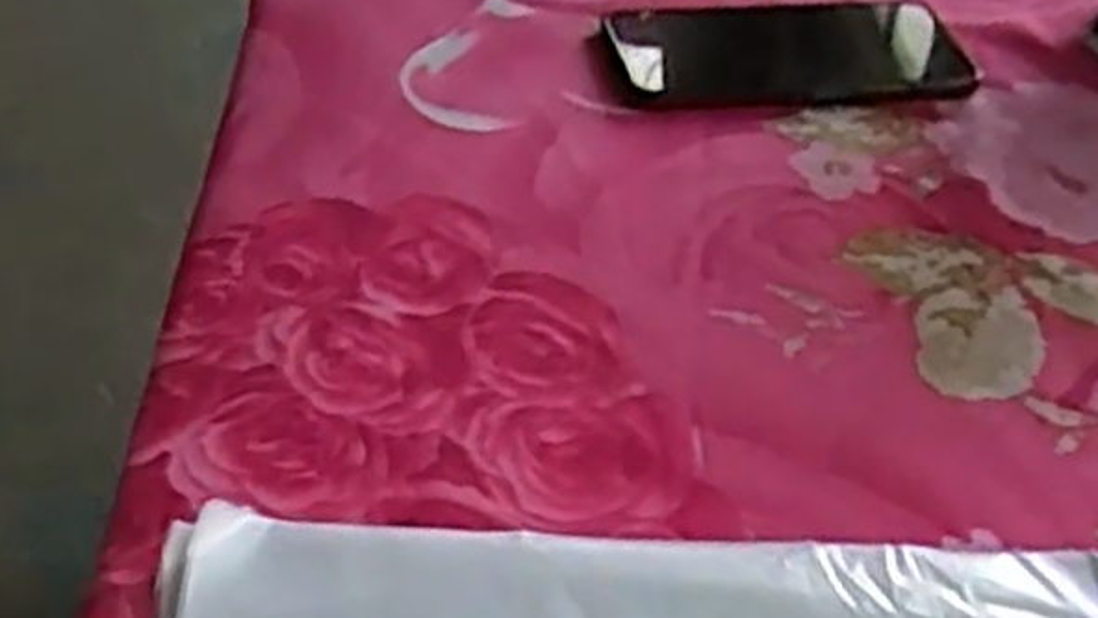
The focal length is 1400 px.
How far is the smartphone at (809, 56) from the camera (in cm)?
65.9
